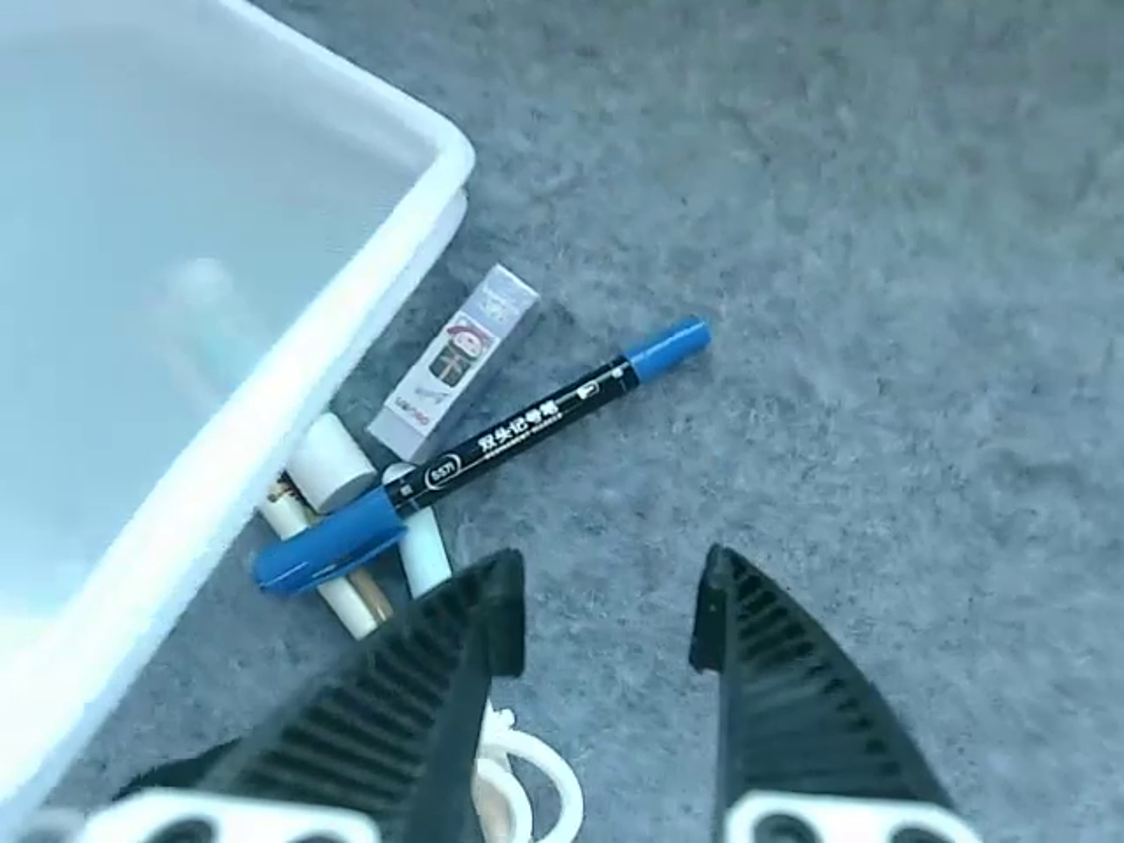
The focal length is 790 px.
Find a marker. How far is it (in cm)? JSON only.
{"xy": [364, 527], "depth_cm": 21.3}
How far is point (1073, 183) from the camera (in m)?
0.239
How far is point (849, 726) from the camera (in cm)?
8.9
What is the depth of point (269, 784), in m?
0.079
